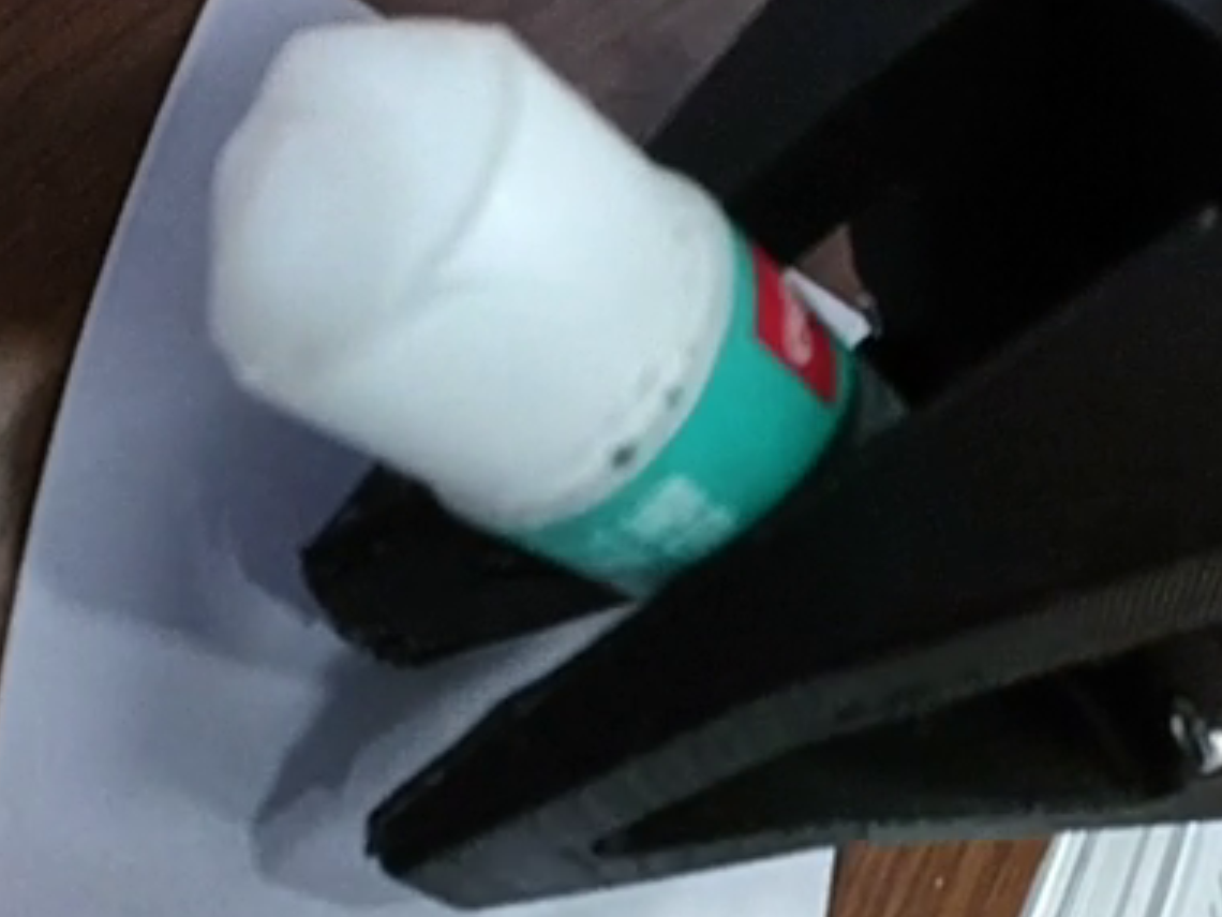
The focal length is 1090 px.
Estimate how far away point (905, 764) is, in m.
0.087
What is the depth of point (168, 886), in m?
0.082
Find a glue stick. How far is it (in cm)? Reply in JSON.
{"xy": [490, 307], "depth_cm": 4.5}
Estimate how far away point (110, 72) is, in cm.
7.8
